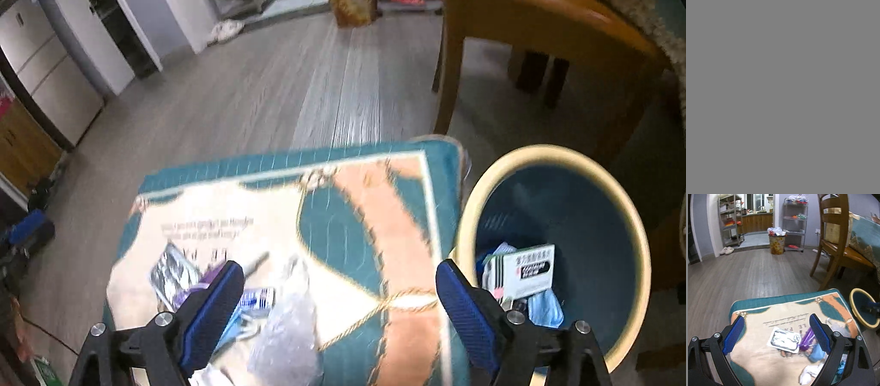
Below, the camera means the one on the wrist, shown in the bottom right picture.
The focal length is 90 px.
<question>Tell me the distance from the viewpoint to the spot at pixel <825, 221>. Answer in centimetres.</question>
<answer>I'd say 46.8 centimetres.</answer>
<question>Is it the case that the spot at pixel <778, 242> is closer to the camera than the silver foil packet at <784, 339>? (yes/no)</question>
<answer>no</answer>
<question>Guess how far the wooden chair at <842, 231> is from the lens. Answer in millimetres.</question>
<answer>The depth is 319 millimetres.</answer>
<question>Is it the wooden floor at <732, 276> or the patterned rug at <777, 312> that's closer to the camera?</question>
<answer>Looks like the patterned rug.</answer>
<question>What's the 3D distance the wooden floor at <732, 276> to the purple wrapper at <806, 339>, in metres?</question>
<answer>The distance is about 0.901 metres.</answer>
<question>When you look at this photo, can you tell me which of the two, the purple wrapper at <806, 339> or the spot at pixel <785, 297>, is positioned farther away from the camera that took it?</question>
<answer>The spot at pixel <785, 297> sits farther back.</answer>
